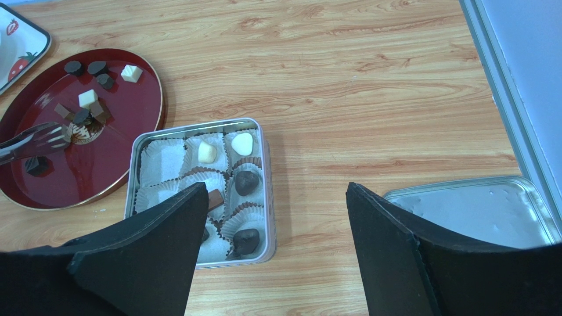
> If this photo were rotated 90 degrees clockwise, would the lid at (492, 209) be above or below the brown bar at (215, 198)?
below
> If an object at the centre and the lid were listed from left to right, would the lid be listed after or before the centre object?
after
